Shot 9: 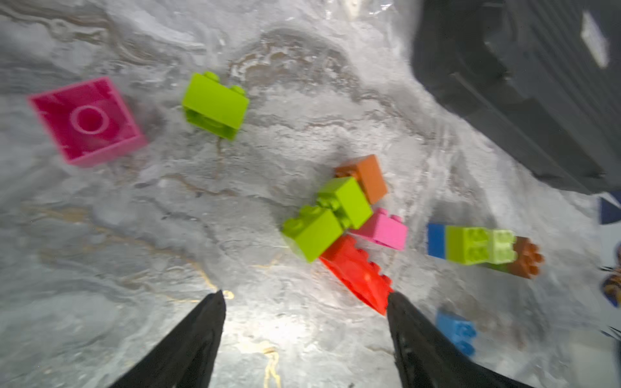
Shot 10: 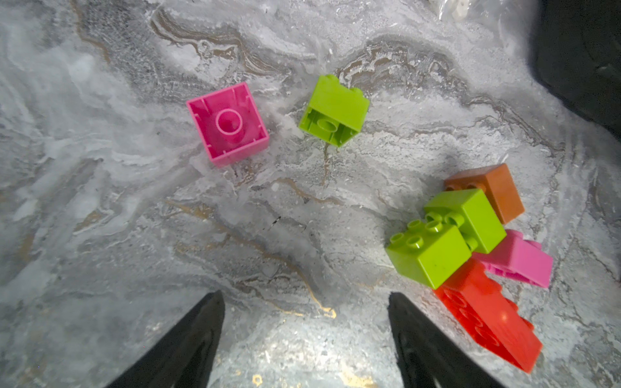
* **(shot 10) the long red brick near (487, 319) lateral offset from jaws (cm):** right: 10.3
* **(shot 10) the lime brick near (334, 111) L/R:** right
